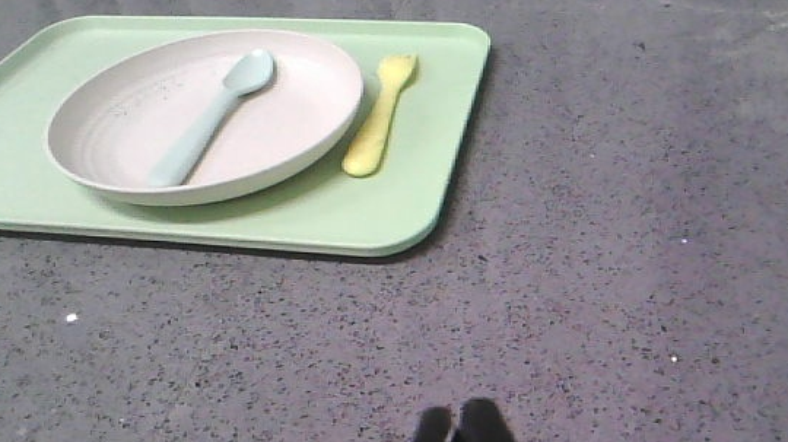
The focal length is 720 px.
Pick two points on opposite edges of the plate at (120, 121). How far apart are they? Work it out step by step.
True size ≈ 19.1 cm
Opposite edges: (52, 157), (361, 80)
Size in the image = √((361 − 52)² + (157 − 80)²) = 318 px
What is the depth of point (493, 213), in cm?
40.7
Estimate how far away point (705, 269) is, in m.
0.36
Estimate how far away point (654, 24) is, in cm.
56.9
